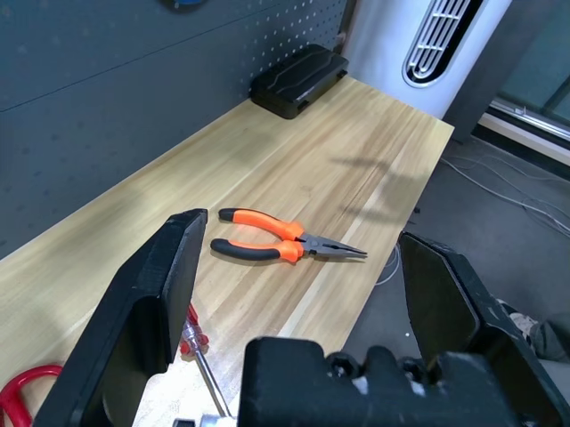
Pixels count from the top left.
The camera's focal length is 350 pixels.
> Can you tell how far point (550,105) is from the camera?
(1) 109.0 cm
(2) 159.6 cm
2
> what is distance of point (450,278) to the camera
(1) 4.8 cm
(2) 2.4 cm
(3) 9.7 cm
3
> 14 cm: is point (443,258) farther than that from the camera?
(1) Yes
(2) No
2
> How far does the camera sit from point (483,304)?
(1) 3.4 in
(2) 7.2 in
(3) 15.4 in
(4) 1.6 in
1
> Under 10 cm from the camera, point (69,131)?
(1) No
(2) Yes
1
